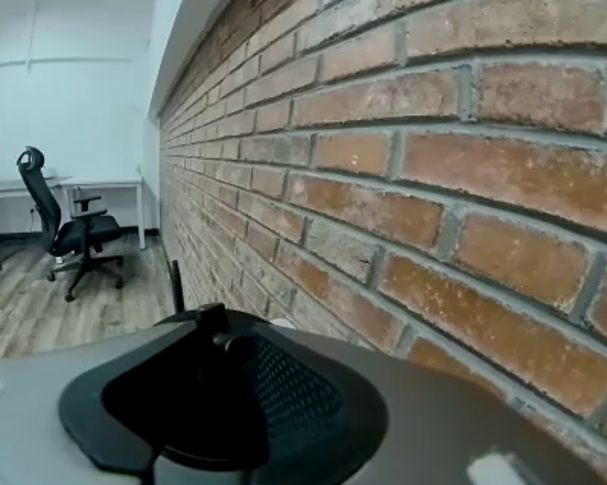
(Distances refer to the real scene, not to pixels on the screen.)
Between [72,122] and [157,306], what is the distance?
6.998 feet

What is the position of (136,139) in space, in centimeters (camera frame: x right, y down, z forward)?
(-172.9, -110.8, 184.6)

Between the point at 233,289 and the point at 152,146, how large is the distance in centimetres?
223.8

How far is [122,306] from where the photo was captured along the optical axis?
1145mm

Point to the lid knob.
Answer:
(218, 324)

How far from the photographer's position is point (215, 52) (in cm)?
52.8

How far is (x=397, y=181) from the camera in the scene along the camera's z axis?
0.723 feet

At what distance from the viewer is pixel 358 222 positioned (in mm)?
263

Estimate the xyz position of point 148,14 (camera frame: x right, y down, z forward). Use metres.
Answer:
(-1.519, -2.569, 1.418)

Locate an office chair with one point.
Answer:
(72,230)

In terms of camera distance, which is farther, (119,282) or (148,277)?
(148,277)

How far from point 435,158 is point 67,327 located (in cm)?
163.7

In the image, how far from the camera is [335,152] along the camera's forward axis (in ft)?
0.90

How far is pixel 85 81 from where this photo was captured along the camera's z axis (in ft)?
4.25

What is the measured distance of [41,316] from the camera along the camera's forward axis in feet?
2.56

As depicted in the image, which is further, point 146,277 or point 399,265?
point 146,277

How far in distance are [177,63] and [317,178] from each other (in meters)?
0.93

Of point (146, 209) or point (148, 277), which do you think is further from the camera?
point (146, 209)

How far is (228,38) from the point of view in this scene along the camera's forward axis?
0.45 metres
